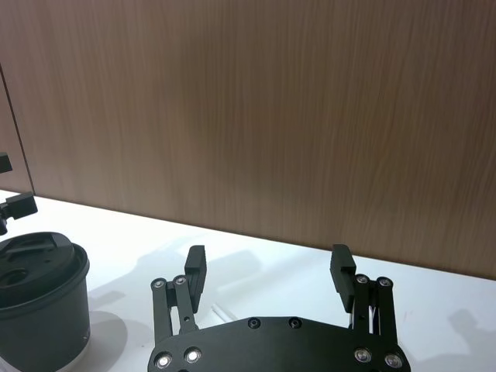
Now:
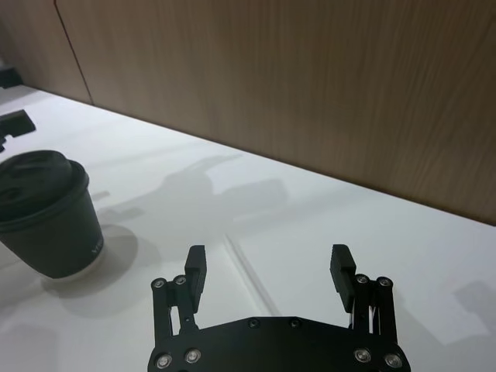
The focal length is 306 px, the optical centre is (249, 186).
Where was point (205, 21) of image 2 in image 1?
[177, 119]
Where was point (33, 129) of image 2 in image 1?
[35, 210]
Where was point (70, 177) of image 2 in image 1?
[73, 257]
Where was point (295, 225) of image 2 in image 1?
[275, 287]
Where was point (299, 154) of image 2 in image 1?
[262, 226]
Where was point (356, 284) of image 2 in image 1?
on the gripper
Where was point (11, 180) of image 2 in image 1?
[9, 264]
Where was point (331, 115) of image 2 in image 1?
[289, 190]
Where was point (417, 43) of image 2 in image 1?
[349, 136]
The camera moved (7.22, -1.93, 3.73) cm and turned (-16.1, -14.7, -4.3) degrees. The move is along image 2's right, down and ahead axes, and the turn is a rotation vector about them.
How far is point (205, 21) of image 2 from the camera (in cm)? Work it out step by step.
Match in image 1: (177, 119)
Lens distortion: small
Corrected for the turn = (177, 119) rotated by (16.1, 14.7, 4.3) degrees = (263, 20)
Parallax in x = 263 - 205 = 58 px
Pixels from centre = 263 - 249 = 14 px
Depth = (focal length * move right - pixels from centre * move ahead) / parallax = (306 * 7.22 - 14 * 3.73) / 58 = (2209.32 - 52.22) / 58 = 2157.1 / 58 = 37.2 cm
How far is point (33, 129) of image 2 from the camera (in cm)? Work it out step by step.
Match in image 1: (35, 210)
Lens distortion: small
Corrected for the turn = (35, 210) rotated by (16.1, 14.7, 4.3) degrees = (135, 113)
Parallax in x = 135 - 33 = 102 px
Pixels from centre = 135 - 249 = -114 px
Depth = (focal length * move right - pixels from centre * move ahead) / parallax = (306 * 7.22 - (-114) * 3.73) / 102 = (2209.32 - (-425.22)) / 102 = 2634.54 / 102 = 25.8 cm
